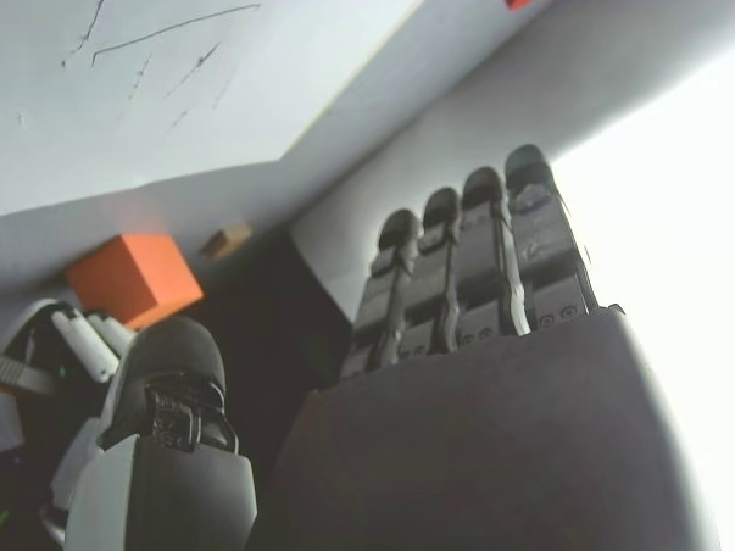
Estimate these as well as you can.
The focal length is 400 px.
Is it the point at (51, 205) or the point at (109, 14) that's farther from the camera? point at (51, 205)
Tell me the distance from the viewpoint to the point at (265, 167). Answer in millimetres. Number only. 319
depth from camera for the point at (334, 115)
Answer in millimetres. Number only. 290
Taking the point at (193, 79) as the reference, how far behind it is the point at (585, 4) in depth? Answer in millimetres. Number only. 105
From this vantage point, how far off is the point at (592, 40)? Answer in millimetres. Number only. 288
